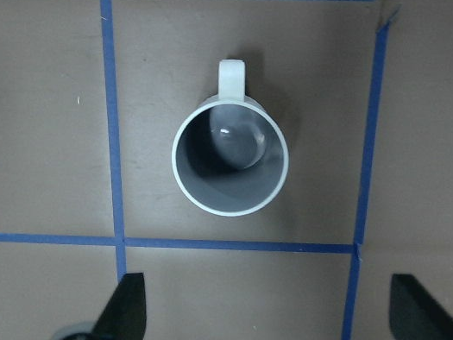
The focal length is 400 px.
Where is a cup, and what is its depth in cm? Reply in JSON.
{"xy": [229, 153], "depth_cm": 37.7}
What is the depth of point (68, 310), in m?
0.430
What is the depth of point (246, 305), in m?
0.425
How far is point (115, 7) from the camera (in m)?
0.344
